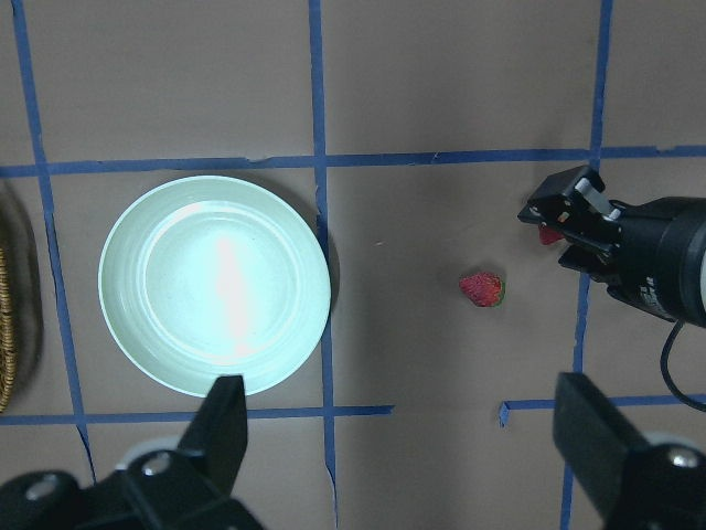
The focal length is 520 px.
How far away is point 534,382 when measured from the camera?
1.594 feet

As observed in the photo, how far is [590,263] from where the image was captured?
364mm

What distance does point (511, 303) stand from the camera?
467mm

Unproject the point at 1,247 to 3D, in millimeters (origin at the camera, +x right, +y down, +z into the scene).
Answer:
(-300, -13, 429)

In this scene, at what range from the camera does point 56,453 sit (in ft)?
1.609

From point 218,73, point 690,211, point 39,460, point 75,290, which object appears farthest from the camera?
point 39,460

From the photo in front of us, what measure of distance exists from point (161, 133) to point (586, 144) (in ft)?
1.165

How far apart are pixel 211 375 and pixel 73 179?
204 millimetres

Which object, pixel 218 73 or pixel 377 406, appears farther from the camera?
pixel 377 406

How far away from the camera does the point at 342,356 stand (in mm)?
474

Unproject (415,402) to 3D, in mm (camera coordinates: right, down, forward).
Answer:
(50, 131, 487)

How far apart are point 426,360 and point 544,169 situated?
0.651 feet

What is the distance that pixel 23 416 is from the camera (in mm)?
481

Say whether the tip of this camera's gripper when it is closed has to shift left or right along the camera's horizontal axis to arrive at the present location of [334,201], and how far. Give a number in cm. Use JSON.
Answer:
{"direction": "left", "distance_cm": 3.5}

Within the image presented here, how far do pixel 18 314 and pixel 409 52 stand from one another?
0.408m

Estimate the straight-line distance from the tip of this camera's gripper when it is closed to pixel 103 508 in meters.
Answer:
0.087

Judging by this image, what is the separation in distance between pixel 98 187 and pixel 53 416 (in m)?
0.223

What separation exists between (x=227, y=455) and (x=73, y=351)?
0.412 meters

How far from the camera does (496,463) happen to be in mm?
504

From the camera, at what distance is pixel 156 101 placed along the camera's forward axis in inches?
16.56

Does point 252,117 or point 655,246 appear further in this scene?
point 252,117

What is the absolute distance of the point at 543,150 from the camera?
0.436 metres

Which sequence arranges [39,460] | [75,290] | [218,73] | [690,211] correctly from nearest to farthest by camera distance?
[690,211], [218,73], [75,290], [39,460]

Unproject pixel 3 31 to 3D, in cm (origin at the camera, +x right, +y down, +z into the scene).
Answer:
(-28.4, -18.3, 40.6)

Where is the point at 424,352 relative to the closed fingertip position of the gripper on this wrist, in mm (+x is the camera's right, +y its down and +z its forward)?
(46, 44, 317)

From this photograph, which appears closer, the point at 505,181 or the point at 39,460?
the point at 505,181

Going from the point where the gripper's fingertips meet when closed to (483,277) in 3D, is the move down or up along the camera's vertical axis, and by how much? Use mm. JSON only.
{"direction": "up", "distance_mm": 26}
